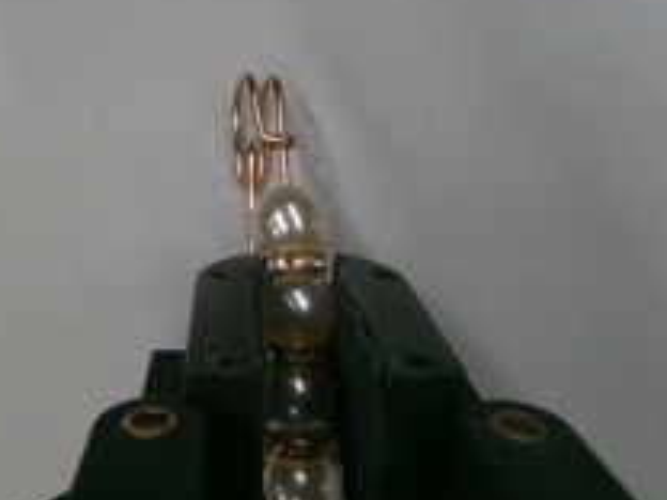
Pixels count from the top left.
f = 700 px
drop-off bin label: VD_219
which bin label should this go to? VD_219
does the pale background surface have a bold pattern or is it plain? It's plain, with no bold pattern.
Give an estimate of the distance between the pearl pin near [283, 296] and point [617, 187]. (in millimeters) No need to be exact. 64 millimetres
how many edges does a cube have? A cube has 12 edges.
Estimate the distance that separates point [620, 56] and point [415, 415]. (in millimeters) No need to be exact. 86 millimetres
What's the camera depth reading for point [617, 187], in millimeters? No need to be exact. 122 millimetres
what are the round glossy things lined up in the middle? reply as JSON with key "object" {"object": "pearl-like beads"}
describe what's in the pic A dark gripper is holding a row of shiny pearl-like beads with copper-coloured wire loops at the far end, over a plain grey surface.
